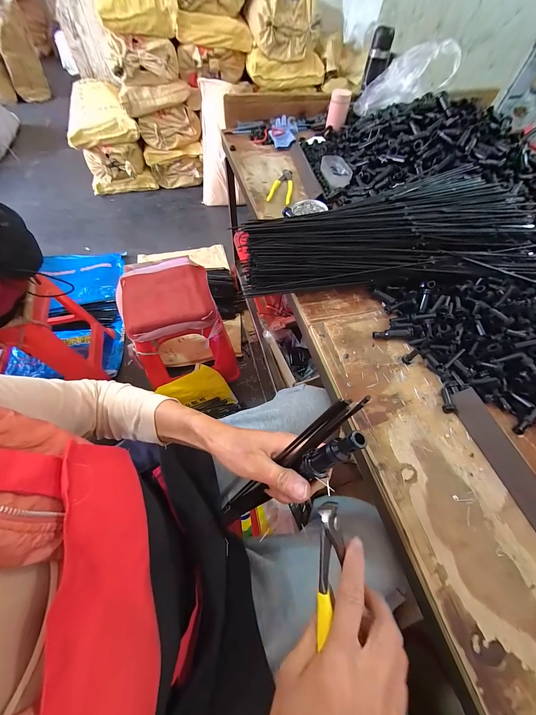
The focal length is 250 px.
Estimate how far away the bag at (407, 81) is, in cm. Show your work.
Opposite edges: (354, 103), (459, 65)
Real size ≈ 34.3 cm
Apparent size = √((459 - 354)² + (103 - 65)²) = 112 px
Depth = focal length × real size / apparent size = 250 × 34.3 / 112 = 76.6 cm
